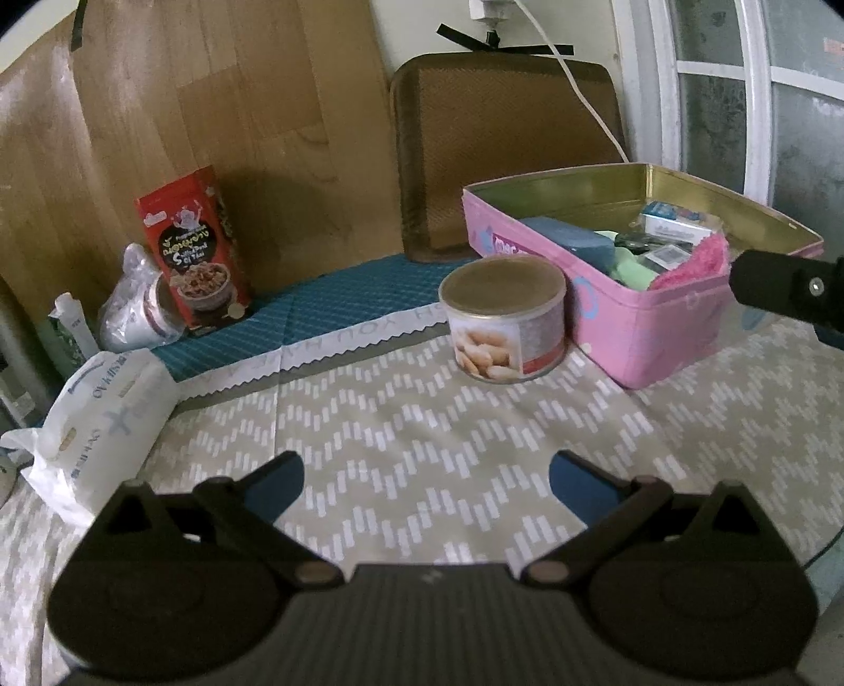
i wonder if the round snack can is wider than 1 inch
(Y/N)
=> Y.
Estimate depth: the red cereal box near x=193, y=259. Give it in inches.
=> 14.3 inches.
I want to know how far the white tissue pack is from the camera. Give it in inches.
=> 8.5 inches.
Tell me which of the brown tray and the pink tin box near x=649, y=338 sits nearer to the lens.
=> The pink tin box.
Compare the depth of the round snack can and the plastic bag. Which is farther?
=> The plastic bag.
